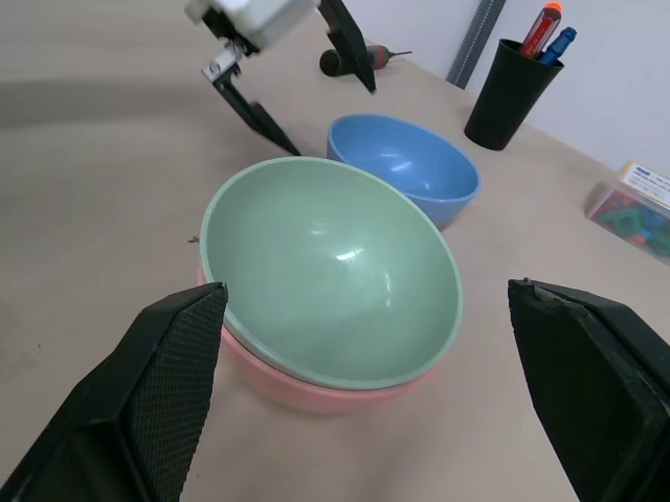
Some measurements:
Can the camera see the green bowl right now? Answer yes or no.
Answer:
yes
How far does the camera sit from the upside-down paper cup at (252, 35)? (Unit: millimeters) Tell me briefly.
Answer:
I can't tell, because I don't see any upside-down paper cup.
